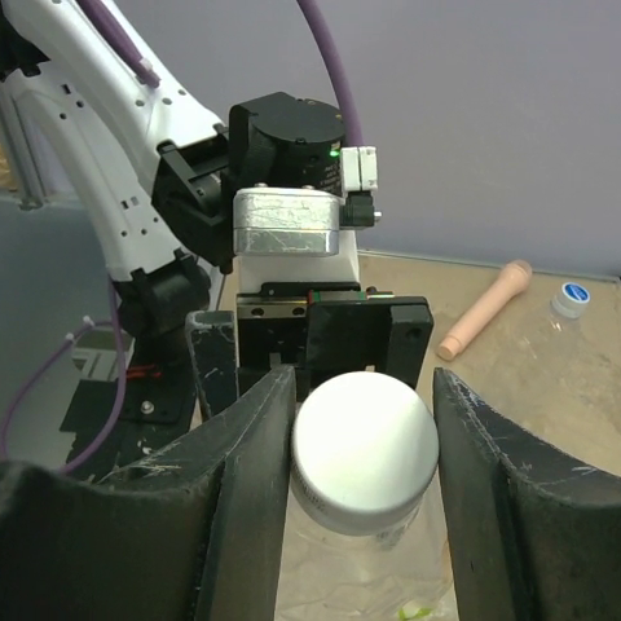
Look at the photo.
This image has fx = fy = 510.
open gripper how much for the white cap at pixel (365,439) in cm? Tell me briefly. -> The white cap at pixel (365,439): about 3.7cm.
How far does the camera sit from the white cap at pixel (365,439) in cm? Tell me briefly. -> Roughly 13.0cm.
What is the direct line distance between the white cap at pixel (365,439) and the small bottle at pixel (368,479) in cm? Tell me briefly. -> roughly 1.1cm
